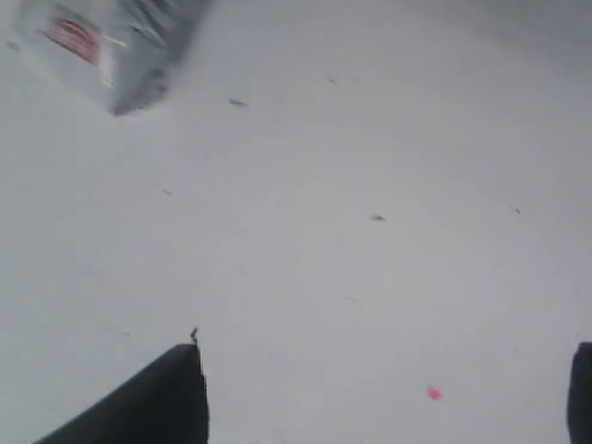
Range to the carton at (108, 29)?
The scene depth at the carton at (108, 29) is 20.9 cm.
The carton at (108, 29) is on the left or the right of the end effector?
Compared with the jaws, the carton at (108, 29) is off to the left.
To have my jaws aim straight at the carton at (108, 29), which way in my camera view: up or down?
To aim directly at the carton at (108, 29), the end effector must shift, in its own camera frame, up.
